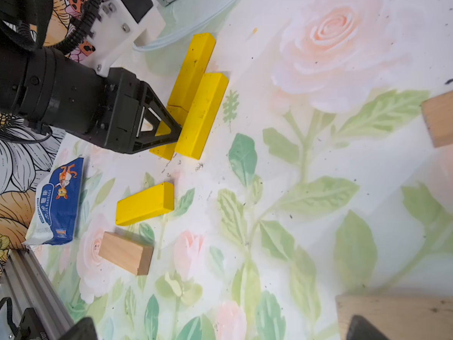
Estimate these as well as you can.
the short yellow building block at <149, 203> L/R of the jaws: left
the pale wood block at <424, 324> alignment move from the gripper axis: 0.104 m to the right and 0.033 m down
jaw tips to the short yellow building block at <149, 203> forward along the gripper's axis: 0.190 m
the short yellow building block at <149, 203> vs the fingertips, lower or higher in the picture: higher
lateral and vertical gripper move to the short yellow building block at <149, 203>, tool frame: 0.084 m to the left and 0.068 m down
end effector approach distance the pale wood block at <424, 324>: 0.025 m
